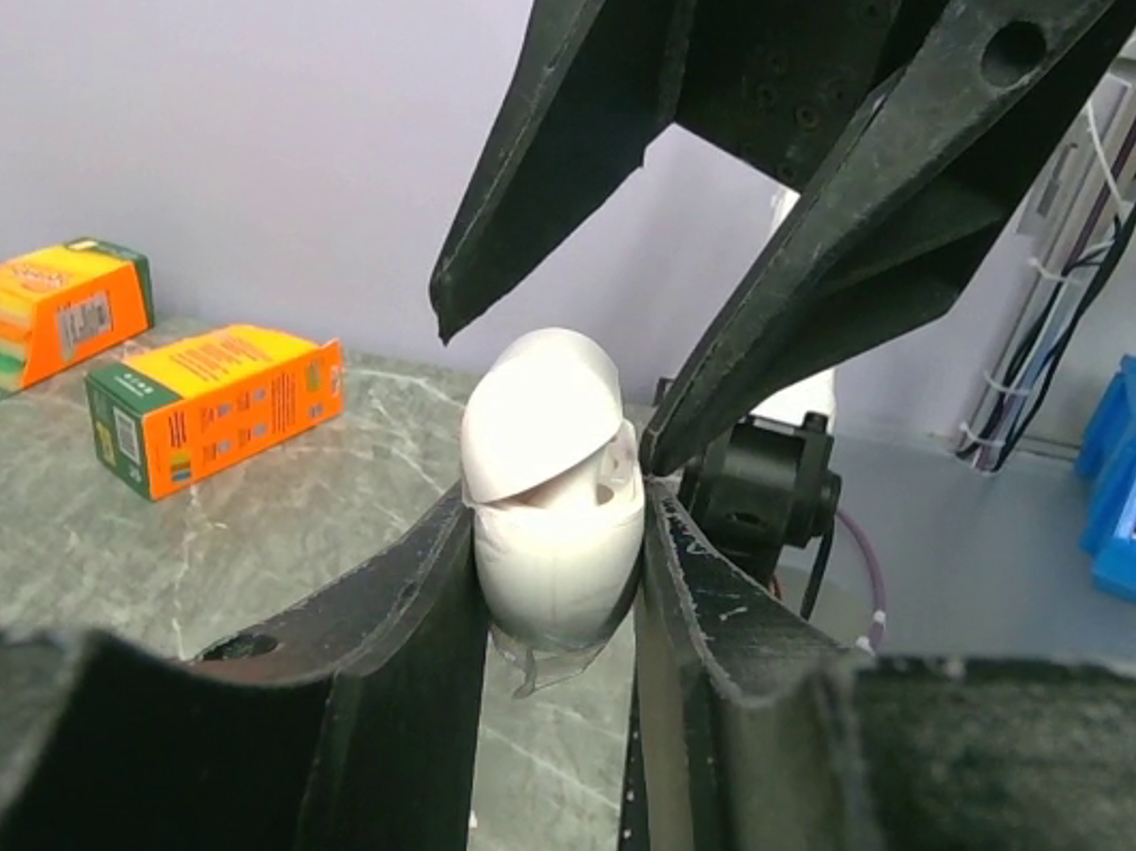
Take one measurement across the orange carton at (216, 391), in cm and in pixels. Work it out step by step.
Actual size ≈ 9.3 cm
Opposite edges: (198, 337), (239, 461)
Size in the image = √((239 - 198)² + (461 - 337)²) = 131 px
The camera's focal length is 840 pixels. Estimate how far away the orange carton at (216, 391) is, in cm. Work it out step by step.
Distance = focal length × actual size / size in the image = 840 × 9.3 / 131 = 59.6 cm
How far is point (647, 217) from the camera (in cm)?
73.1
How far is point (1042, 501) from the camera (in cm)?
72.9
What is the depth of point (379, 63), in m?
0.693
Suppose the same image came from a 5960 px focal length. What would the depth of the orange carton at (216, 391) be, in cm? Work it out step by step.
Distance = focal length × actual size / size in the image = 5960 × 9.3 / 131 = 423.1 cm
